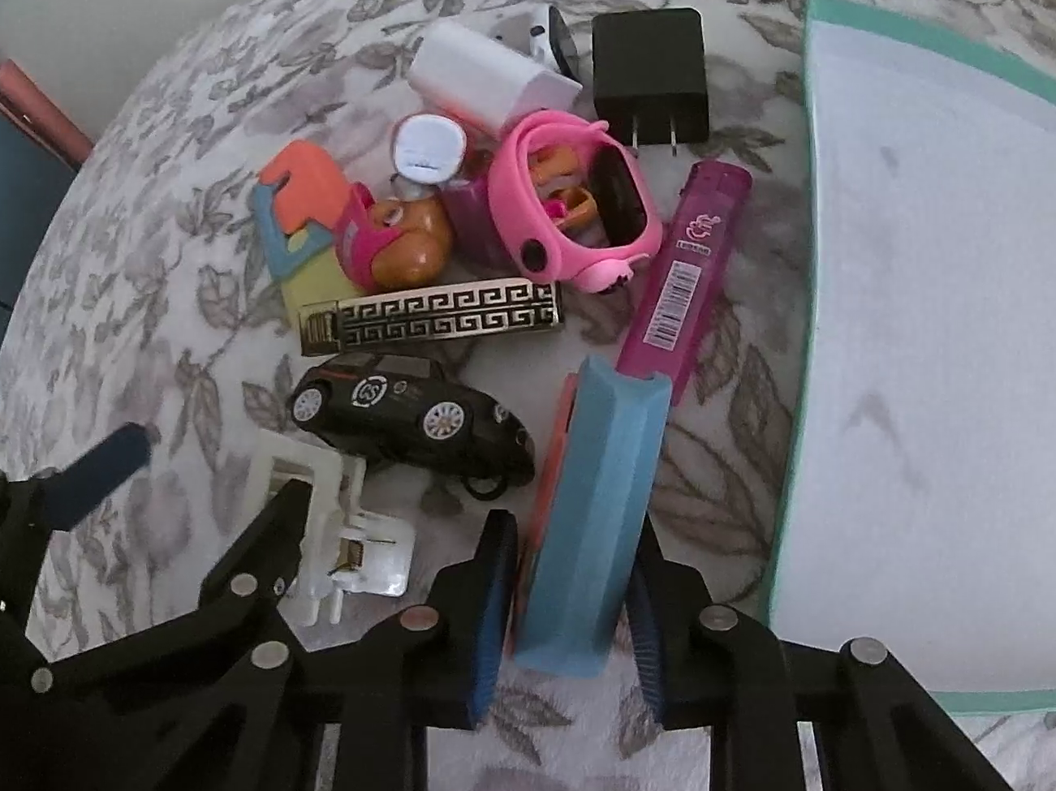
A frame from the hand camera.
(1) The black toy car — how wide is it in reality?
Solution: around 2.7 cm
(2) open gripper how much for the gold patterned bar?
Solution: around 1.5 cm
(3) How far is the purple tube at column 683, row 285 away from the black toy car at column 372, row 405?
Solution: around 8.8 cm
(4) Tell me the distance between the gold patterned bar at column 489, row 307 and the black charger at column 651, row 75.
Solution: around 9.7 cm
